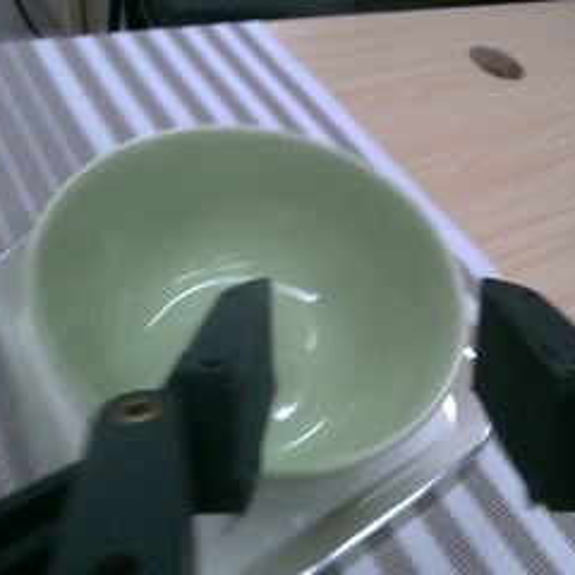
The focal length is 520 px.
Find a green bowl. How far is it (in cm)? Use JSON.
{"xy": [212, 209], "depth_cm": 19.3}
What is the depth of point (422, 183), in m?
0.300
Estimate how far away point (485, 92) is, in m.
0.388
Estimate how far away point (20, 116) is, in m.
0.253
